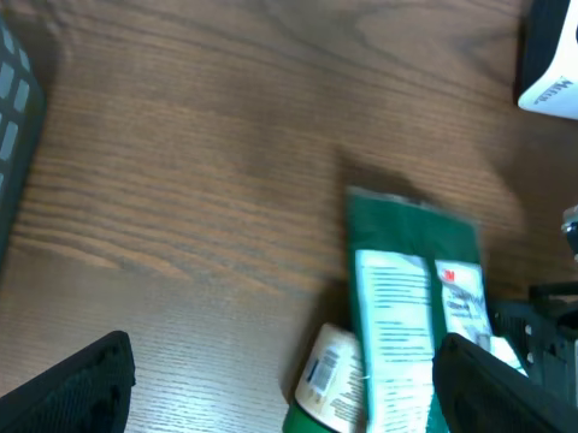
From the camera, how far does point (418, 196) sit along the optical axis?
34.0 cm

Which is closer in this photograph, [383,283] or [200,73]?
[383,283]

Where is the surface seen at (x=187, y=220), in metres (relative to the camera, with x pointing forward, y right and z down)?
(0.319, -0.083, 0.003)

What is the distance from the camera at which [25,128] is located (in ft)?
0.936

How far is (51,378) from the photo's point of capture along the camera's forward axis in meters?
0.069

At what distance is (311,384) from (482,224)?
20.2cm

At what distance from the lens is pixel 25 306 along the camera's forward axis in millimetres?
298

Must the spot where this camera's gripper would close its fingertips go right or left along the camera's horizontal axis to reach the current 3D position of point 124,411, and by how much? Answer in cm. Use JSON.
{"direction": "left", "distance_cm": 3.7}

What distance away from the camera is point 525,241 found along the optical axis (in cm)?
34.4

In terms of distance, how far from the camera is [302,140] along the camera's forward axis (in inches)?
13.27

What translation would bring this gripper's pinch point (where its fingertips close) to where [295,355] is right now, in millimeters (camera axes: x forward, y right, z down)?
(218, 8, 78)

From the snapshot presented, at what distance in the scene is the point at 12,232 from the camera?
0.994 ft

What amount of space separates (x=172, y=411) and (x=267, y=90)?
0.898 feet

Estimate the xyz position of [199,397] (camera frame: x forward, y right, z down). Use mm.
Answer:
(302, -70, 141)

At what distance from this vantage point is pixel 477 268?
0.271m

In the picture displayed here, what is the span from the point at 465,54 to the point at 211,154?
0.251 m

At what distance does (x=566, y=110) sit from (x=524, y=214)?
102 mm

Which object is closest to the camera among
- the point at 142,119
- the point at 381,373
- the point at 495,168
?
the point at 381,373

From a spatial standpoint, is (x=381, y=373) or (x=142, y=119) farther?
(x=142, y=119)

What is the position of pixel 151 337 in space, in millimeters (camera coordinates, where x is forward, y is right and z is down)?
(304, -109, 95)

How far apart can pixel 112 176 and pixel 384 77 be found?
25.1 centimetres

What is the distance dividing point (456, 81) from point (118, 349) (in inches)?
14.36

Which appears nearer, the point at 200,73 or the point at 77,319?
the point at 77,319

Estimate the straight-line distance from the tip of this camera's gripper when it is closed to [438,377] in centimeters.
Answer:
4.0

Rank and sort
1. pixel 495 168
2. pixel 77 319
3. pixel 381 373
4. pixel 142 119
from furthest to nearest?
pixel 495 168, pixel 142 119, pixel 77 319, pixel 381 373

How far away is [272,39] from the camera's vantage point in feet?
1.138

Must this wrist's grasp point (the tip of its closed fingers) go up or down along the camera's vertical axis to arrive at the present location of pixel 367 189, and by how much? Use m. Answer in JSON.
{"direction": "up", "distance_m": 0.057}
